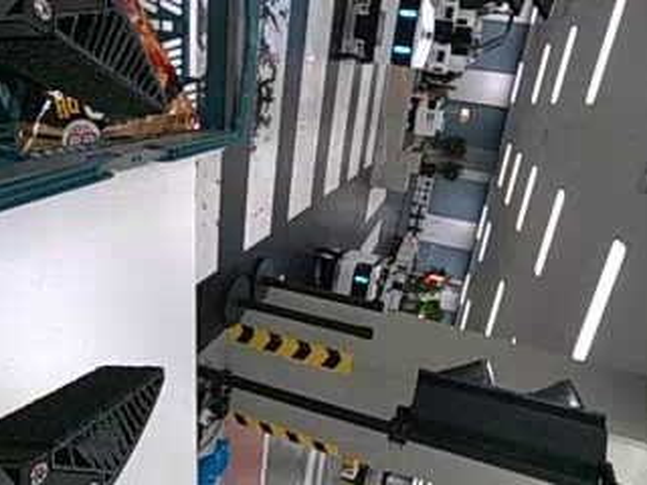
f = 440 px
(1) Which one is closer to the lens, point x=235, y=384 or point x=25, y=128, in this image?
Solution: Point x=25, y=128
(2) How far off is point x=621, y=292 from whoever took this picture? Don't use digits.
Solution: Three hundred fifty-five centimetres
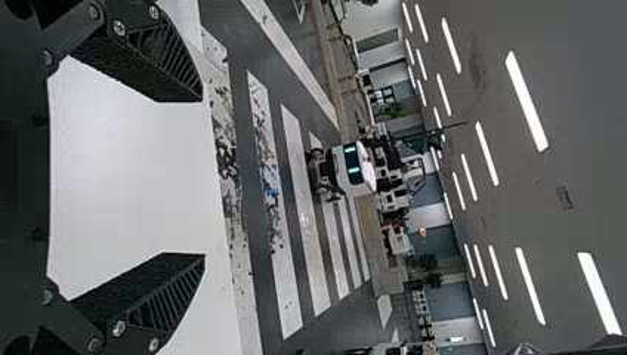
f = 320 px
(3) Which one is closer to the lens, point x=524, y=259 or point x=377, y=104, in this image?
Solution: Point x=524, y=259
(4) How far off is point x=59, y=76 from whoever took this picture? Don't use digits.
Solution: Thirty-nine centimetres
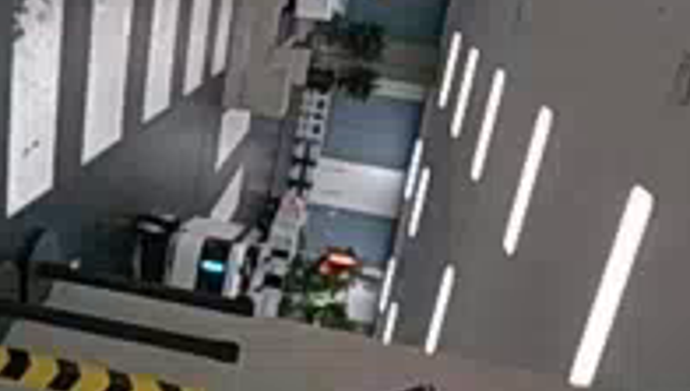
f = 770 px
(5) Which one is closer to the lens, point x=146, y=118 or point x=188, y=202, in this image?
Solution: Point x=146, y=118
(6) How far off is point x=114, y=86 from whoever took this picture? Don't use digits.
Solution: Three hundred fifty-two centimetres
